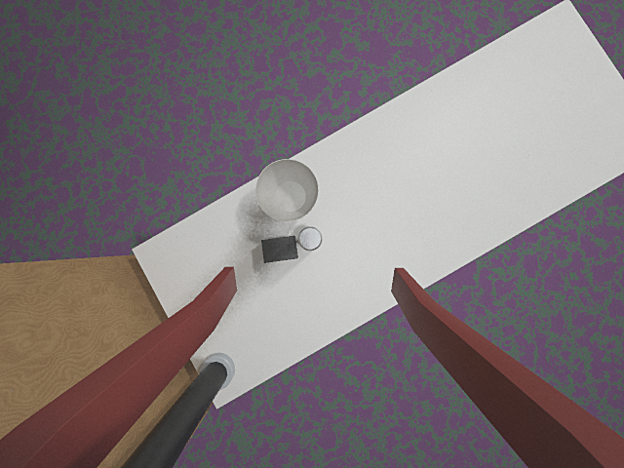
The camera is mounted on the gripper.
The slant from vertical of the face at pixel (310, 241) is 90°.
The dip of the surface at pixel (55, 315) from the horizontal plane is 90°.
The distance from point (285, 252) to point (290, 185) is 185mm.
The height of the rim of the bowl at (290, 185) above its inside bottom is 71mm.
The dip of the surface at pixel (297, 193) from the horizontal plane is 0°.
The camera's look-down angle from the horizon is 87°.
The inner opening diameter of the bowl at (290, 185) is 152mm.
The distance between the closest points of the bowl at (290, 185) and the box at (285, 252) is 41mm.
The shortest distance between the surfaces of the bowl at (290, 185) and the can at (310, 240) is 29mm.
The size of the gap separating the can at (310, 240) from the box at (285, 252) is 16mm.
